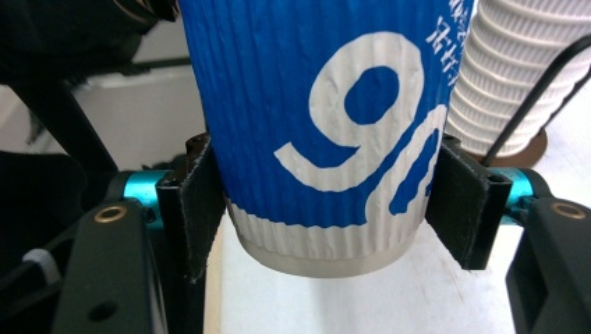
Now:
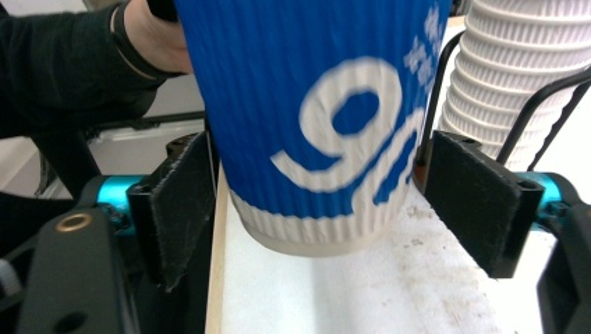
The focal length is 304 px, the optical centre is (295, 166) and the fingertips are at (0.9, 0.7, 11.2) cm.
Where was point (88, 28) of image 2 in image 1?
out of view
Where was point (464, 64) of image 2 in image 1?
[480, 31]
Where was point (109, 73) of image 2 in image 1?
[95, 15]
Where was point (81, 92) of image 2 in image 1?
[64, 36]
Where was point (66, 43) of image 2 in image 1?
out of view
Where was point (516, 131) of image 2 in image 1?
[532, 98]
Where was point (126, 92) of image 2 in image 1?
[113, 36]
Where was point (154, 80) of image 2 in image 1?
[144, 22]
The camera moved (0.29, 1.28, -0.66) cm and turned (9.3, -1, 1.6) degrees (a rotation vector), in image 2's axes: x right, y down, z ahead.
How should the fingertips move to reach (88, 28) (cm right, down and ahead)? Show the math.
In image 1: out of view, so can't triangulate
Depth ≈ 23.2 cm
Right of the camera ≈ -16.0 cm
Down from the camera ≈ -10.7 cm
From the fingertips = (right, down, depth) − fingertips = (-16.0, -10.7, 23.2) − (0.9, 0.7, 11.2) = (-16.9, -11.4, 12.0) cm
Would the fingertips close on that exact spot? no
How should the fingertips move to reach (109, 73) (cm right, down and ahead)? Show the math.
In image 1: (95, 15)
Lens distortion: small
With the camera's turn undone = (95, 15) rotated by (-9.3, 1, -1.6) degrees = (111, 79)
Shift in y = 79 − 73 = 6 px, too small to triangulate
Depth ≈ 24.6 cm
Right of the camera ≈ -15.2 cm
Down from the camera ≈ -7.7 cm
From the fingertips = (right, down, depth) − fingertips = (-15.2, -7.7, 24.6) − (0.9, 0.7, 11.2) = (-16.1, -8.4, 13.4) cm
Would the fingertips close on that exact spot? no
